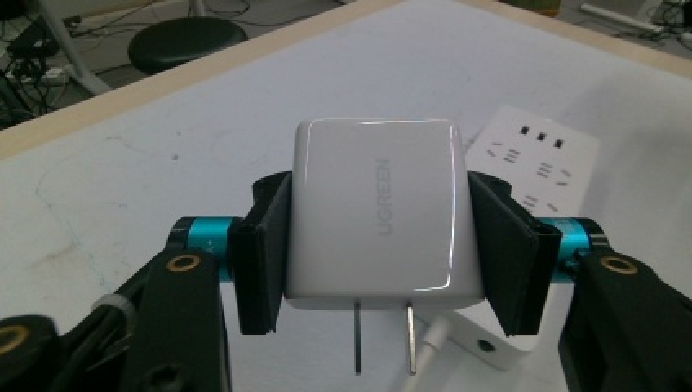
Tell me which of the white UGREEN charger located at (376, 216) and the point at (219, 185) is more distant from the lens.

point at (219, 185)

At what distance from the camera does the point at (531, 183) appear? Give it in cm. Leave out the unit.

25.6

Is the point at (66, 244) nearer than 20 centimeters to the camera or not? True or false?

false

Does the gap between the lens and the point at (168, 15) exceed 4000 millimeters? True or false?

false

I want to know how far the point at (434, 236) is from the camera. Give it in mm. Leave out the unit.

89

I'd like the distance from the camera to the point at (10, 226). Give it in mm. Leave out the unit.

246

